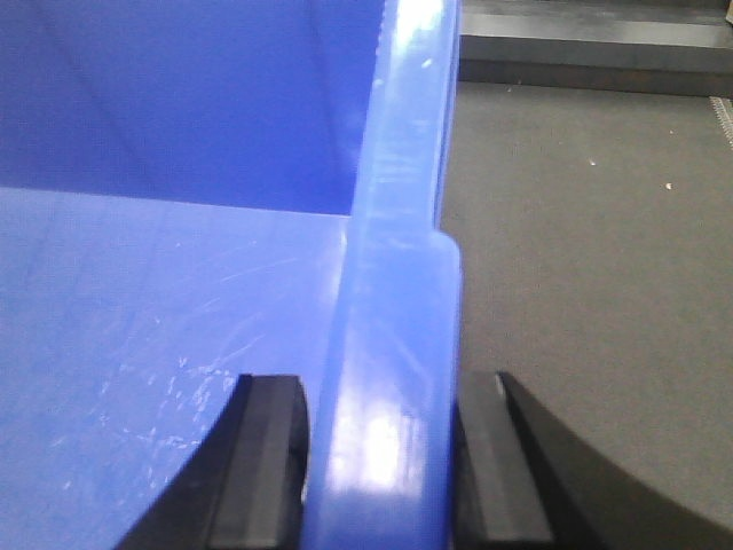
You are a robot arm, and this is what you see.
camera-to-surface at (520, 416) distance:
91 mm.
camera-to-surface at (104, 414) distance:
270 mm.
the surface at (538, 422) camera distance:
89 mm.
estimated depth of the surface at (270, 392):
99 mm.
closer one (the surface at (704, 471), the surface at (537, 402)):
The surface at (537, 402).
